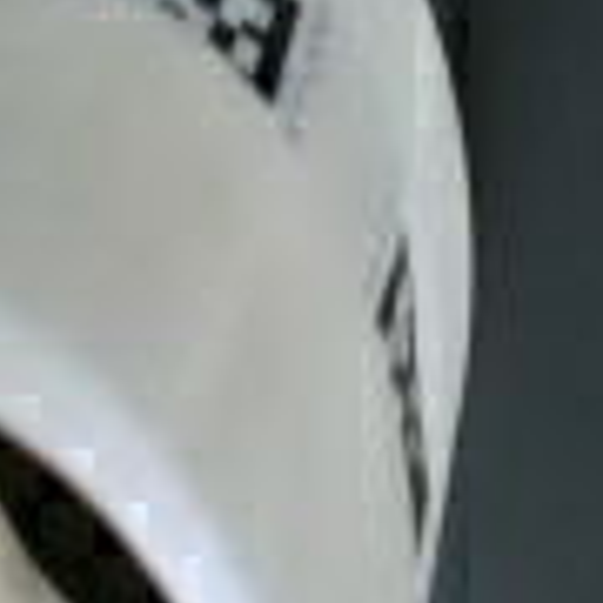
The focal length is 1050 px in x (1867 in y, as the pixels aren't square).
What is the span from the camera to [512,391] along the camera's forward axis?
170 mm

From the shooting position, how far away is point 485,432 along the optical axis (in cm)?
17.1

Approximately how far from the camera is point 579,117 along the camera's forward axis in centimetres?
16.2

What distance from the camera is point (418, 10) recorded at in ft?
0.500

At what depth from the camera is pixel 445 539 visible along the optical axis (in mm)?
175

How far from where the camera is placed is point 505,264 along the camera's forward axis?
166 mm
